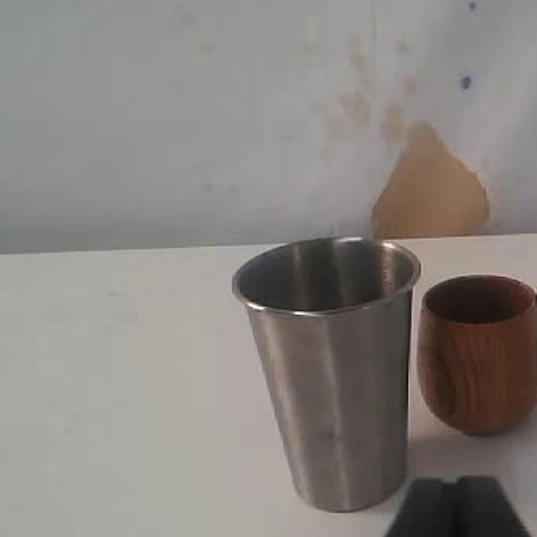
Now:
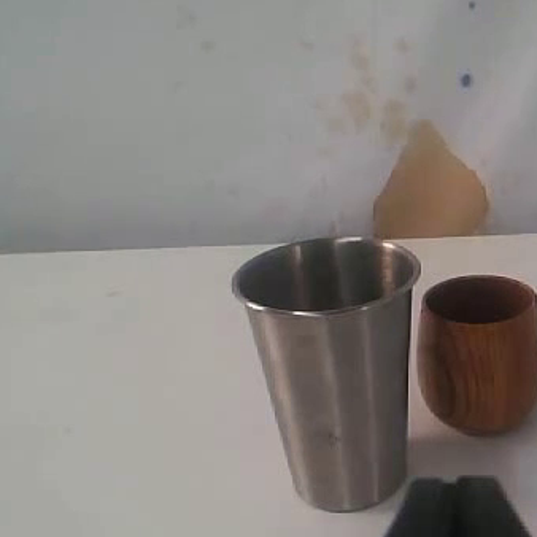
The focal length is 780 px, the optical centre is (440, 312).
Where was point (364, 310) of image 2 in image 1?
[364, 310]
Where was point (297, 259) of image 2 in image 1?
[297, 259]
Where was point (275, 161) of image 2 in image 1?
[275, 162]
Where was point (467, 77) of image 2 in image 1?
[467, 78]
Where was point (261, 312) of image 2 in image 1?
[261, 312]
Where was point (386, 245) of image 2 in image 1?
[386, 245]
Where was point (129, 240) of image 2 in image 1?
[129, 241]
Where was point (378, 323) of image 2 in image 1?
[379, 323]
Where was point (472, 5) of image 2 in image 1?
[473, 6]
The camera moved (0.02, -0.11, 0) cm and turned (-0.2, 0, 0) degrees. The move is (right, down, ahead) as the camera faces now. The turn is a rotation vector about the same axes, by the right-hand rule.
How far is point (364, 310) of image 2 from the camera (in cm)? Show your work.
Match in image 1: (364, 310)
Lens distortion: small
With the camera's turn undone = (364, 310) rotated by (0.2, 0, 0) degrees = (364, 307)
Shift in y = 307 - 310 = -3 px, too small to triangulate
Estimated depth ≈ 33.3 cm
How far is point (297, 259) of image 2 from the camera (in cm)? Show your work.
Match in image 1: (297, 259)
Lens distortion: small
With the camera's turn undone = (297, 259) rotated by (0.2, 0, 0) degrees = (297, 256)
Shift in y = 256 - 259 = -3 px, too small to triangulate
Estimated depth ≈ 39.8 cm
